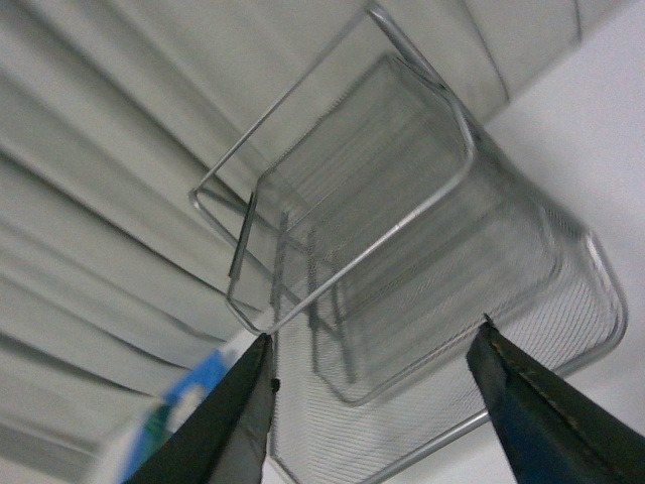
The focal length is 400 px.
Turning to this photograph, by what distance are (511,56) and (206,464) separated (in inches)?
25.19

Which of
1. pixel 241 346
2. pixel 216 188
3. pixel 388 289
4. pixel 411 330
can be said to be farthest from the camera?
pixel 241 346

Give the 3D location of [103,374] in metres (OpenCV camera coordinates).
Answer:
(-0.436, 0.253, 0.789)

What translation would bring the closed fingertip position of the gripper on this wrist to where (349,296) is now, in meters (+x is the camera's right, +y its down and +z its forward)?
(0.027, 0.044, 0.436)

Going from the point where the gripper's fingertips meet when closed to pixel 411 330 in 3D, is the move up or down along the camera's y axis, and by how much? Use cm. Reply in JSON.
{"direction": "down", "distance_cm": 6.6}

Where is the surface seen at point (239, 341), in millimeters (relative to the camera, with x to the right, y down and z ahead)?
(-143, 161, 684)

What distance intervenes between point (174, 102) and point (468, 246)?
1.345ft

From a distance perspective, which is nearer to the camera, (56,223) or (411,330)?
(411,330)

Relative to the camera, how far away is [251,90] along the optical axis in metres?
0.531

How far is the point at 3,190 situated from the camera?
54.9 cm

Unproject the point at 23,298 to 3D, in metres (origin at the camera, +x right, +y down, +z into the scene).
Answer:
(-0.499, 0.087, 0.662)

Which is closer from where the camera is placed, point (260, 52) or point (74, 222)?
point (260, 52)

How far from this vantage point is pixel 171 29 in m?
0.478

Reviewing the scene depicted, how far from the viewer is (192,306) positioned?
0.717 m

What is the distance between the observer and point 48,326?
70.2 cm

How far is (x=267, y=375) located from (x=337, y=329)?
0.427 m

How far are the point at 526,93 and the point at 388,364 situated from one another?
0.397m

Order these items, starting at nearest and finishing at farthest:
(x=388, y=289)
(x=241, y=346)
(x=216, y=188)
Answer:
1. (x=388, y=289)
2. (x=216, y=188)
3. (x=241, y=346)

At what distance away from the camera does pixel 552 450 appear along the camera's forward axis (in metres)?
0.069

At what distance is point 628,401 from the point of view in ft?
0.832

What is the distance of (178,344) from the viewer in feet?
2.525

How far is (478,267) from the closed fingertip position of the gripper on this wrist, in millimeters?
345

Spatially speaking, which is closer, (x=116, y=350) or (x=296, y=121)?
(x=296, y=121)

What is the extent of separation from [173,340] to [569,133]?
27.95 inches

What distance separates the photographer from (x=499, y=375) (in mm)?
84

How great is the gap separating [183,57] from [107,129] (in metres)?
0.140

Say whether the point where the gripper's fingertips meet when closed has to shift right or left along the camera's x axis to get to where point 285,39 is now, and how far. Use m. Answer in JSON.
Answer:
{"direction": "left", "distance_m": 0.055}
